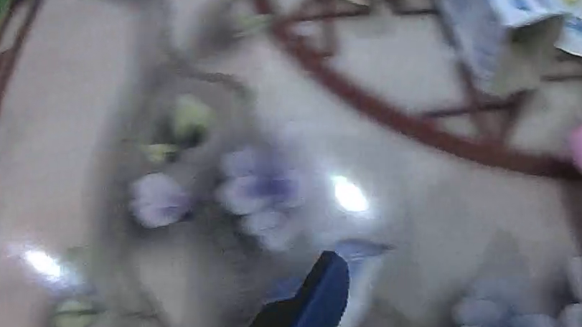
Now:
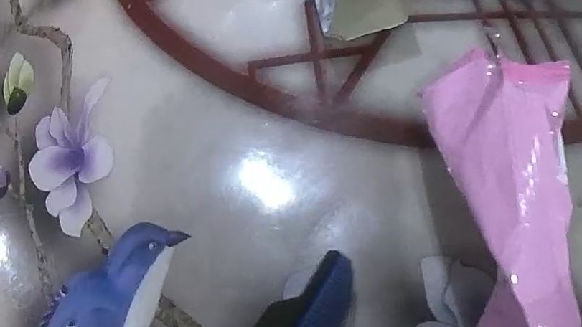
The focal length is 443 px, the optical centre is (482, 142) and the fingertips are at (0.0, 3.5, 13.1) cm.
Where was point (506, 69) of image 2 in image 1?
out of view
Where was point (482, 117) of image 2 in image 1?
out of view
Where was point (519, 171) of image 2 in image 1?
out of view
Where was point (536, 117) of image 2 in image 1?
out of view
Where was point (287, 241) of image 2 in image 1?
[470, 249]
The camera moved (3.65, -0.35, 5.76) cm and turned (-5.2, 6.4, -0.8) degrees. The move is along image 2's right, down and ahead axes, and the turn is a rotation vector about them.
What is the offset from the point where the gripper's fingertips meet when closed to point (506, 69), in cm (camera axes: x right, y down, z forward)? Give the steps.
Match in image 1: out of view, so can't triangulate
Depth by eye ≈ 12.7 cm
Right of the camera = (x - centre x) * depth / focal length = (506 - 482) * 12.7 / 443 = 0.7 cm
Down from the camera = (y - centre y) * depth / focal length = (69 - 142) * 12.7 / 443 = -2.1 cm
Offset = (right, down, depth) - fingertips = (0.7, -2.1, 12.7) - (0.0, 3.5, 13.1) = (0.7, -5.6, -0.4) cm
If I closed now, would that point be between the fingertips? no
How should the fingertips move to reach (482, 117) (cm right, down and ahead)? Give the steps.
Match in image 1: out of view, so can't triangulate
Depth by eye ≈ 11.7 cm
Right of the camera = (x - centre x) * depth / focal length = (482 - 482) * 11.7 / 443 = 0.0 cm
Down from the camera = (y - centre y) * depth / focal length = (117 - 142) * 11.7 / 443 = -0.7 cm
Offset = (right, down, depth) - fingertips = (0.0, -0.7, 11.7) - (0.0, 3.5, 13.1) = (0.0, -4.2, -1.4) cm
If I closed now, would that point be between the fingertips? no
